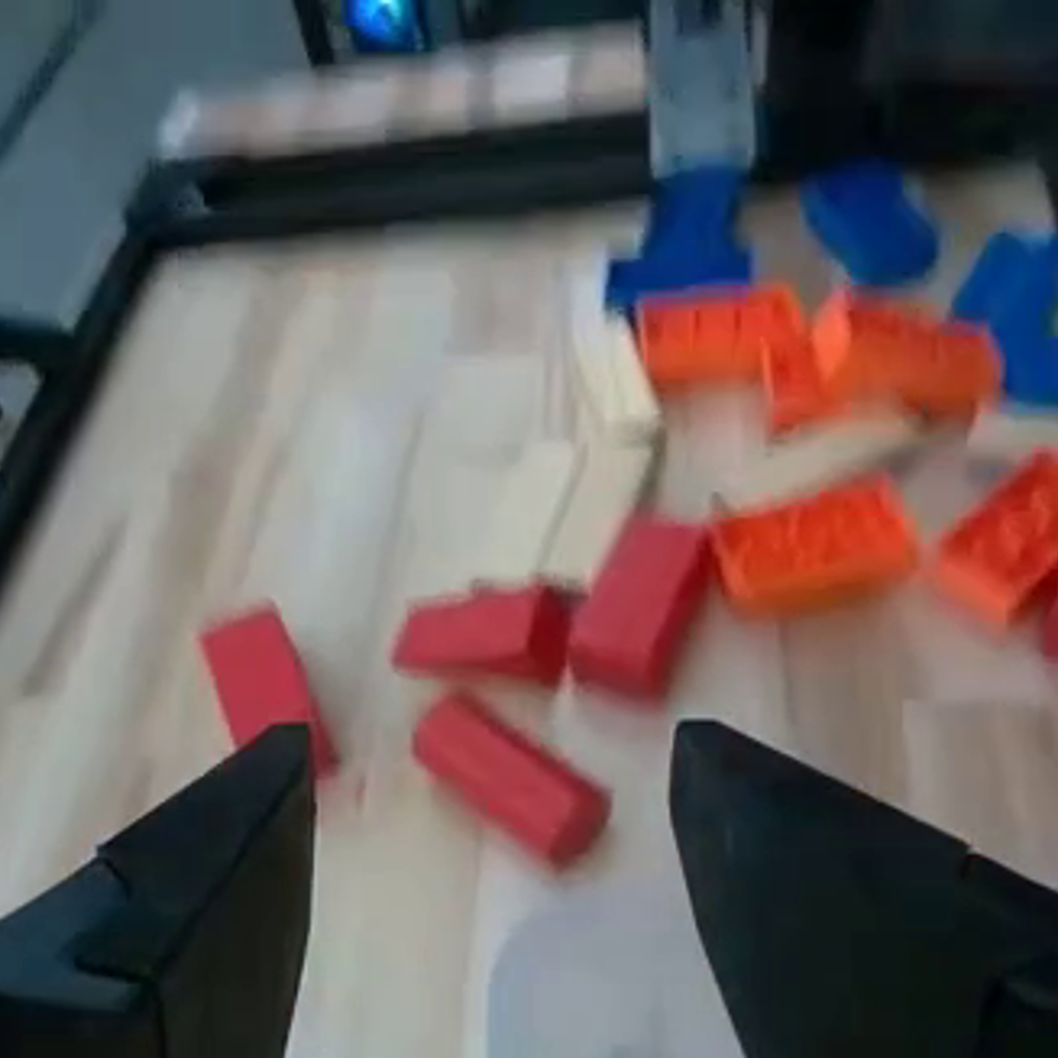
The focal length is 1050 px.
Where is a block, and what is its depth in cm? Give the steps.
Pixel: (648, 600)
Edges: (603, 688), (676, 522)
Size in pixels = √((676 − 603)² + (688 − 522)²) = 181 px
Real size ≈ 6.5 cm
Distance from the camera = focal length × real size ÷ size in pixels = 1050 × 6.5 ÷ 181 = 37.7 cm
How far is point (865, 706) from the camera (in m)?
0.340
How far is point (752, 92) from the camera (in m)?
0.530
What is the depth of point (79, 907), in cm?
6.7
